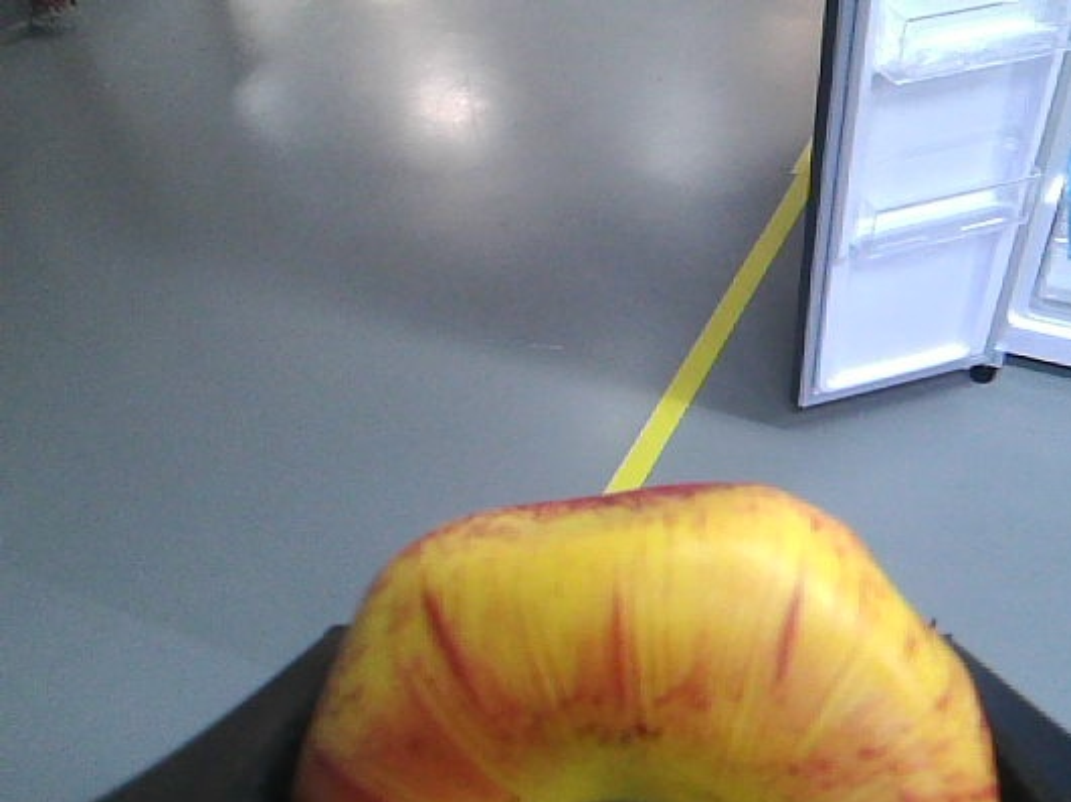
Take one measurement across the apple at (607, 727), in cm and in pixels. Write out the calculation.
Physical span ≈ 6.1 cm
Opposite edges: (312, 727), (987, 727)
Span in the image = 987 - 312 = 675 px
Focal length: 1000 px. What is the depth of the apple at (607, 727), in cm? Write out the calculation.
Distance = focal length · physical span / span in the image = 1000 · 6.1 / 675 = 9.0 cm
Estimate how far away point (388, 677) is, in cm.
8.8
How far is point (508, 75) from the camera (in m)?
2.818
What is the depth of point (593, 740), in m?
0.086
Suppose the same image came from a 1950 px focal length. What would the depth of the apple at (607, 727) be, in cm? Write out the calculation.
Distance = focal length · physical span / span in the image = 1950 · 6.1 / 675 = 17.6 cm
